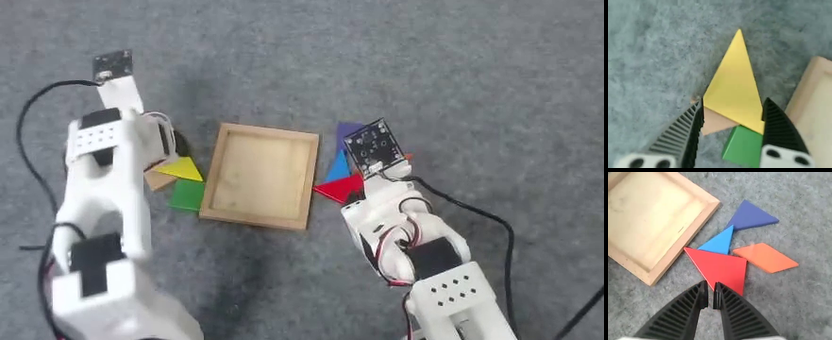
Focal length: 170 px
distance camera to the small light blue triangle at (717, 243): 19 centimetres
the large red triangle at (720, 268) distance from viewpoint: 18 centimetres
the dark blue triangle at (752, 217) distance from lens: 20 centimetres
depth of the orange parallelogram at (765, 257): 19 centimetres
closest between the surface at (801, 220) and the surface at (659, 279): the surface at (659, 279)
the surface at (678, 288) camera depth: 18 centimetres
farther object (the surface at (717, 296) | the surface at (814, 331)): the surface at (814, 331)
depth at the surface at (643, 320): 17 centimetres
